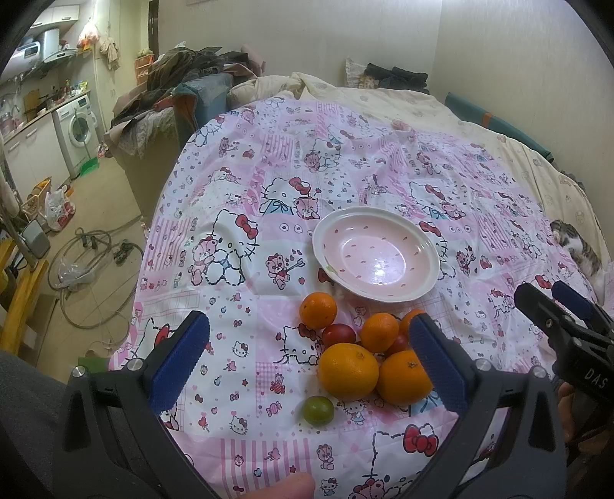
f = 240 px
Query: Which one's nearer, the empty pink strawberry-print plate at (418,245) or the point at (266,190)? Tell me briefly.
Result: Going with the empty pink strawberry-print plate at (418,245).
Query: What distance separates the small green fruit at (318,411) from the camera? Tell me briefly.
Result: Estimated at 17.5 cm.
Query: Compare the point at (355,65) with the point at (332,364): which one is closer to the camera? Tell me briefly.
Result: The point at (332,364) sits closer.
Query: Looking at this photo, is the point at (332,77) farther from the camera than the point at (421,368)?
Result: Yes
